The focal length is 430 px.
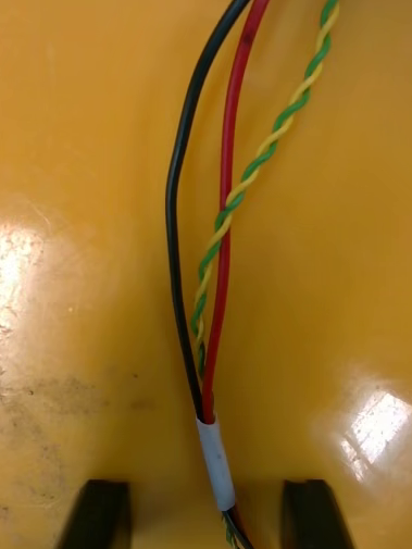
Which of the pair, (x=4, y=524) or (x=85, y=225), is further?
(x=4, y=524)

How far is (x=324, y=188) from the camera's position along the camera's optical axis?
74 millimetres

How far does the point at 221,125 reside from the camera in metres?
0.071

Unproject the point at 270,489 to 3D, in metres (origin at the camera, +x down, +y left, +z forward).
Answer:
(0.049, -0.015, 0.096)

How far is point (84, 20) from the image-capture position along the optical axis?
0.214 ft

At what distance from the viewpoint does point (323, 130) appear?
7.1cm

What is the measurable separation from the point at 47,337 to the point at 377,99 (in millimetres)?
72

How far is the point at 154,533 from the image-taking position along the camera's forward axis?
0.099 meters

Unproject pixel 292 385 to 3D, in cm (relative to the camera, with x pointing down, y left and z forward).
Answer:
(2.3, -1.8, 8.7)

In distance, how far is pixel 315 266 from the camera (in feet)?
0.258

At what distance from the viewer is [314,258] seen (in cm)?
7.8

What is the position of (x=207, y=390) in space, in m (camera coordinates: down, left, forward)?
(0.023, 0.000, 0.083)

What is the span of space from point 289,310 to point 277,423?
2.6cm

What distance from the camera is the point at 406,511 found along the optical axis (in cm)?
9.9

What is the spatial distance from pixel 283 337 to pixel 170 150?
41 mm

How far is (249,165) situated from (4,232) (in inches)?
1.73

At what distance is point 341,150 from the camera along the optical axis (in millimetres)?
72

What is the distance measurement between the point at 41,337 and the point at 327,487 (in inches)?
2.71

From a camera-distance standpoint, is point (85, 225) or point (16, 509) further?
point (16, 509)
